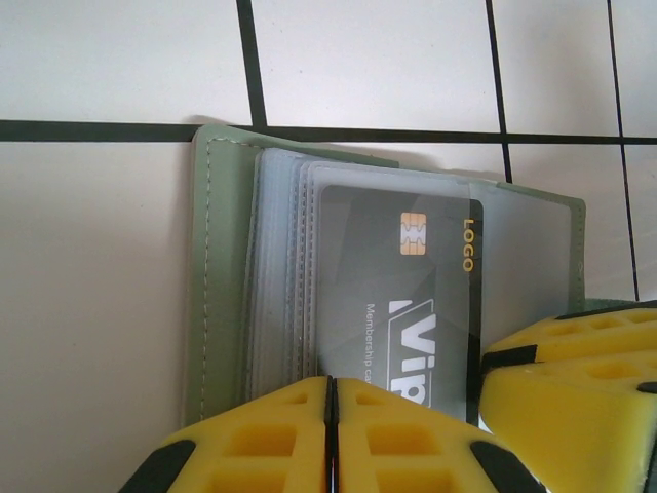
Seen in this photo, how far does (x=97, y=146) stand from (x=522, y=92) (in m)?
0.152

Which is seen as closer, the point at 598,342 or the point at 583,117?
the point at 598,342

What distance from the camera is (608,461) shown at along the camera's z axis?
82 millimetres

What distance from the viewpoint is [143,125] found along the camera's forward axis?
8.6 centimetres

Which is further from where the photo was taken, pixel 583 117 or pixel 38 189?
pixel 583 117

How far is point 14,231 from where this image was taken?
7.4 centimetres

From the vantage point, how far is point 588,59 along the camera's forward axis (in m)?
0.190

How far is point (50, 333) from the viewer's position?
7.6 cm

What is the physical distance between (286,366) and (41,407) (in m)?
0.048

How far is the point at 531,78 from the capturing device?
6.44 inches

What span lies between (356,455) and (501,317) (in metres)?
0.088

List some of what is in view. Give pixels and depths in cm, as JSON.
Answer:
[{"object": "card holder", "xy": [221, 277], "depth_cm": 9.2}, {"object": "black VIP card", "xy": [395, 308], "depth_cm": 10.5}, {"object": "white tiled table", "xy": [103, 308], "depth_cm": 8.1}]

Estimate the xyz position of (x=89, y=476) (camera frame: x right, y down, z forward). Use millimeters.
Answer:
(-46, 44, 79)

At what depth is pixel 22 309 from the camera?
0.243ft

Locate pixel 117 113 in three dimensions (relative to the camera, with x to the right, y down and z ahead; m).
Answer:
(-0.043, -0.028, 0.083)

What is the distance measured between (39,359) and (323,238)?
62 millimetres

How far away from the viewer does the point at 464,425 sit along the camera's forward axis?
6.9 centimetres

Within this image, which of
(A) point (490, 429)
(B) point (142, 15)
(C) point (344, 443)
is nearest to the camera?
(C) point (344, 443)
